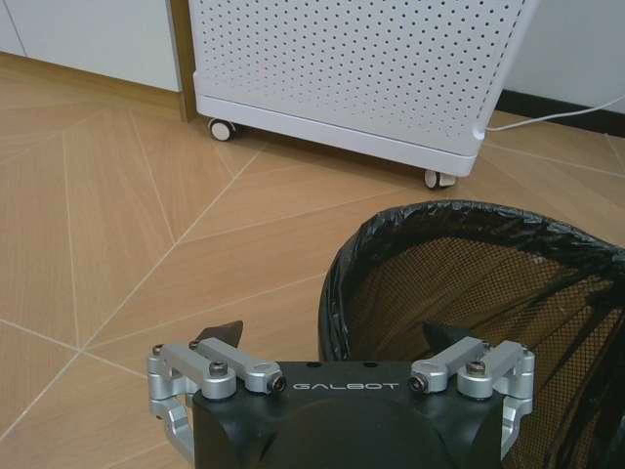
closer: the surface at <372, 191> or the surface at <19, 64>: The surface at <372, 191>.
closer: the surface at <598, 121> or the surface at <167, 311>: The surface at <167, 311>.
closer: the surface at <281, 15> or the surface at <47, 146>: The surface at <281, 15>.
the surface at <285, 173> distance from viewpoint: 76.7 centimeters.
